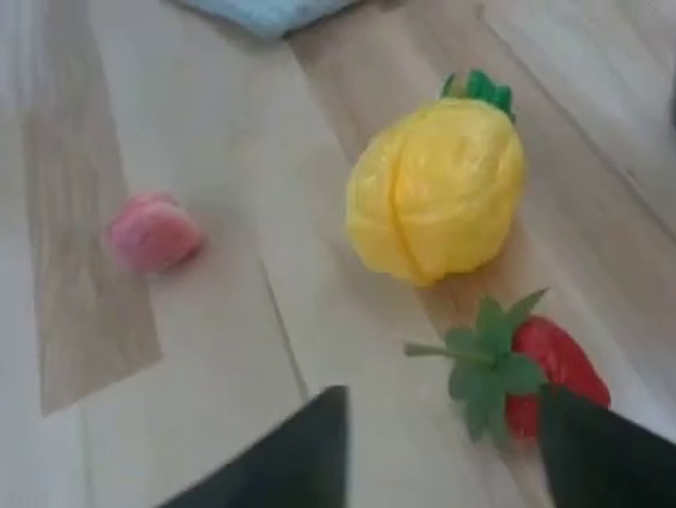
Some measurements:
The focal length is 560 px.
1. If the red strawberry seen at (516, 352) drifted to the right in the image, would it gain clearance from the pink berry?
yes
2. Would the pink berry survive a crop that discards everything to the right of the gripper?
yes
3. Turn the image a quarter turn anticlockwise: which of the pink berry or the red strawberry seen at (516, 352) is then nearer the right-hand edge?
the red strawberry
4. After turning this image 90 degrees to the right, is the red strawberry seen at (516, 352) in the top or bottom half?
bottom
